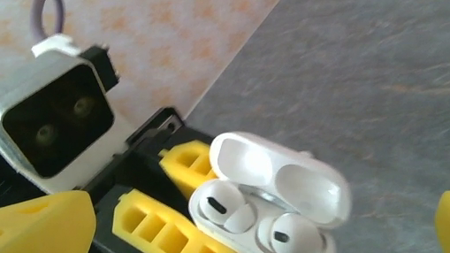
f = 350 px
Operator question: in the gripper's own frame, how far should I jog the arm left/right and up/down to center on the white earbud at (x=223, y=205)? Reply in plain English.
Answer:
To line the gripper up with the white earbud at (x=223, y=205) in its own frame, it should move 1.5 cm left and 2.6 cm down.
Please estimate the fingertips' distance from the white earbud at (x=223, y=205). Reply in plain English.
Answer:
The white earbud at (x=223, y=205) is located 3.9 cm from the end effector's fingertips.
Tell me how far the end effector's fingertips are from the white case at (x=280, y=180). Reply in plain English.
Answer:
Measured from the fingertips, the white case at (x=280, y=180) is 3.5 cm away.
